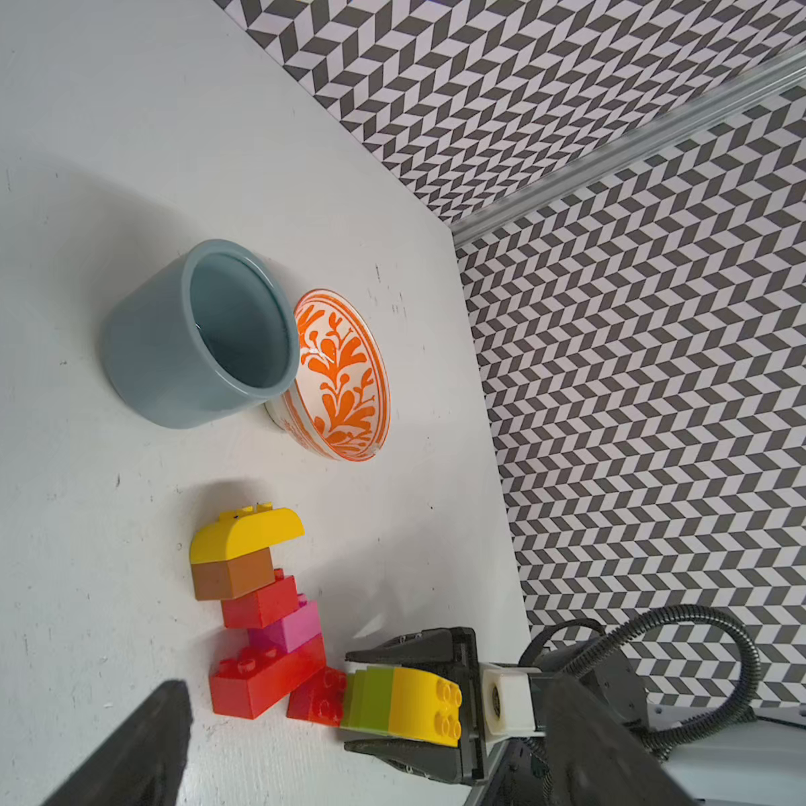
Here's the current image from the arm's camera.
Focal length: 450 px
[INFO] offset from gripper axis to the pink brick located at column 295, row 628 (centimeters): 3 to the left, then 14 down
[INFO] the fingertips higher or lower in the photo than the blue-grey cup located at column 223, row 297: lower
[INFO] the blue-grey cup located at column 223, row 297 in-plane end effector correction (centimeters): 7 to the left, then 4 up
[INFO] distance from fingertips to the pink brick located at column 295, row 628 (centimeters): 19
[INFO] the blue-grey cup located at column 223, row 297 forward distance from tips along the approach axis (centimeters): 19
